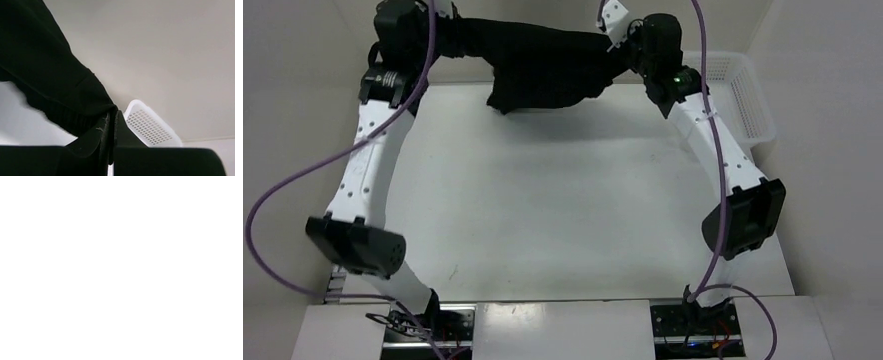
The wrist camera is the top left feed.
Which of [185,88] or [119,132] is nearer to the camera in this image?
[119,132]

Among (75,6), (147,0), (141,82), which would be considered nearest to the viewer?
(147,0)

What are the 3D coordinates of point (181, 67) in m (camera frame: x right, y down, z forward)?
(0.136, -0.044, 0.389)

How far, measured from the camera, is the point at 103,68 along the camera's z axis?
505 millimetres

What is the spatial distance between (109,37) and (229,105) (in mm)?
316

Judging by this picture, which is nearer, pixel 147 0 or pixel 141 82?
pixel 147 0

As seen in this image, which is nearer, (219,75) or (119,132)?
(119,132)

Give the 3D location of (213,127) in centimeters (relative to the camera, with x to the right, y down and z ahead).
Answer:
(27.0, 11.1, 50.8)

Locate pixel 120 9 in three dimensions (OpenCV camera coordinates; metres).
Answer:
(0.007, -0.146, 0.343)

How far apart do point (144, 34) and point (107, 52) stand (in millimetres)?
121

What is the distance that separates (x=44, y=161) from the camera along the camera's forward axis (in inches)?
1.28

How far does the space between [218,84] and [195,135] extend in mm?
255

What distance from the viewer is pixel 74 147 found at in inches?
2.98

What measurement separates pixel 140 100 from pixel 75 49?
0.770 ft

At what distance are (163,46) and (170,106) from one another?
8.20 inches

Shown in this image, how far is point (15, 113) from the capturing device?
1.385ft

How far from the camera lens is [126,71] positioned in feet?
1.557

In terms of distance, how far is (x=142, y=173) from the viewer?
31 mm

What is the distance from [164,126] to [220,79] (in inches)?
10.09

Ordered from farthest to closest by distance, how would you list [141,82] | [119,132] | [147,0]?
[141,82]
[147,0]
[119,132]

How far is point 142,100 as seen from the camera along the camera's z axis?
0.551 metres

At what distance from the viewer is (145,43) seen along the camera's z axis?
0.381 metres

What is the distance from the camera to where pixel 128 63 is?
0.448m
